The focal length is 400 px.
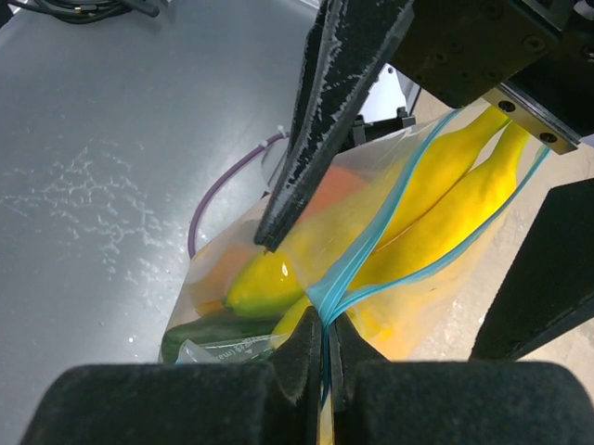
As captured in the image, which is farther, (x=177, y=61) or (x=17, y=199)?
(x=177, y=61)

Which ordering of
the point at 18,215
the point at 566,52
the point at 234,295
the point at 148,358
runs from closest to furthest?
the point at 566,52
the point at 234,295
the point at 148,358
the point at 18,215

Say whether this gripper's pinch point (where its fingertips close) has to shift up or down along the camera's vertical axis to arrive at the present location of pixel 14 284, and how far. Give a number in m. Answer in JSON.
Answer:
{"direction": "down", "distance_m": 0.034}

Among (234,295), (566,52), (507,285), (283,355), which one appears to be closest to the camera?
(283,355)

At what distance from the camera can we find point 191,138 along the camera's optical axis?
0.504m

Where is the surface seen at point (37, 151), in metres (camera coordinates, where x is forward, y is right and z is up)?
(0.475, -0.289, 0.079)

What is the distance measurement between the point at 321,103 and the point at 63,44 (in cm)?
55.6

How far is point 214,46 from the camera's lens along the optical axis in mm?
554

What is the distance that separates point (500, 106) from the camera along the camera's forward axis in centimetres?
13.5

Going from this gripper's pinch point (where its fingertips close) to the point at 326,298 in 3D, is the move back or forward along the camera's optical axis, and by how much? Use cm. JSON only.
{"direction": "back", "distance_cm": 2.4}

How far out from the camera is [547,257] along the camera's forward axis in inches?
4.94

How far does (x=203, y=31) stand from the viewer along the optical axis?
56.1 cm

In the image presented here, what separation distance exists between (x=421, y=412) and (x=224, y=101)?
53.5 centimetres

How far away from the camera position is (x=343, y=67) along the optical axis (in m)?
0.092

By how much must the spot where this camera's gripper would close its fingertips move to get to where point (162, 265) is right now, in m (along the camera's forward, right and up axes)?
(0.299, -0.154, -0.019)

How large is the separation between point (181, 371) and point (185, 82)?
54.8 centimetres

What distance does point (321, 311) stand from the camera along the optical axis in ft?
0.370

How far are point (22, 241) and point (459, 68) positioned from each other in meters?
0.465

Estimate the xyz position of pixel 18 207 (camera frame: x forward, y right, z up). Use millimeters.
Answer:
(451, -295, 16)

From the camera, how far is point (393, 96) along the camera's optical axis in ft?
1.203

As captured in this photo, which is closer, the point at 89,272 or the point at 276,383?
the point at 276,383

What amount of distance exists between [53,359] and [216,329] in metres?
0.327

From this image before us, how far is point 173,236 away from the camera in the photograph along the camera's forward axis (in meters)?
0.459

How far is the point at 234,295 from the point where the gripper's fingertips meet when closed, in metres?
0.041

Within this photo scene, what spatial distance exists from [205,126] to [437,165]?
16.22 inches

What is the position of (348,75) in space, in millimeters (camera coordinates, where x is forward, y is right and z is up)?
(93, 12, 34)
